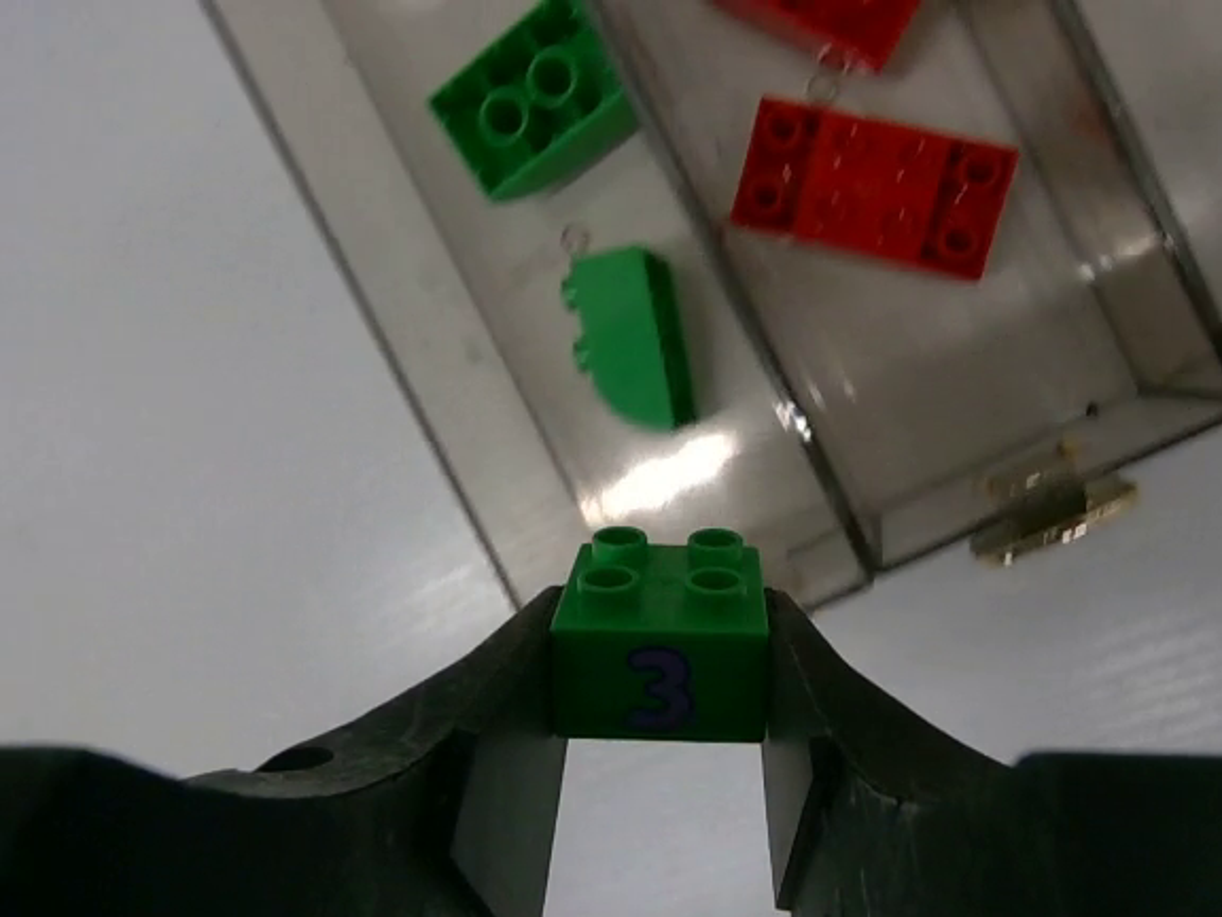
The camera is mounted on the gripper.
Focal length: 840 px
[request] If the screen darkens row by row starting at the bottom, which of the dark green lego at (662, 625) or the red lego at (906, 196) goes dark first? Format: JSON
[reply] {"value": "the dark green lego"}
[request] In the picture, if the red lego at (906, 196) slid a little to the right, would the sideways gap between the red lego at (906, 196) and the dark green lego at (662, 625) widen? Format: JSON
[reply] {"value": "yes"}
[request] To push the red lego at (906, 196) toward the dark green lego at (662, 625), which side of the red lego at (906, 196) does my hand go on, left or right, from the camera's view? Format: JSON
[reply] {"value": "right"}
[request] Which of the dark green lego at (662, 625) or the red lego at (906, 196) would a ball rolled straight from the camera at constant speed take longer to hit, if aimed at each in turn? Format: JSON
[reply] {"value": "the red lego"}
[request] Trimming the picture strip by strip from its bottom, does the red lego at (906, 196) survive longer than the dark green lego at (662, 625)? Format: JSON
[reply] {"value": "yes"}
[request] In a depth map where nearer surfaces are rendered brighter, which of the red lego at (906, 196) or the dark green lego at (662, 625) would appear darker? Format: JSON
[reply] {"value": "the red lego"}
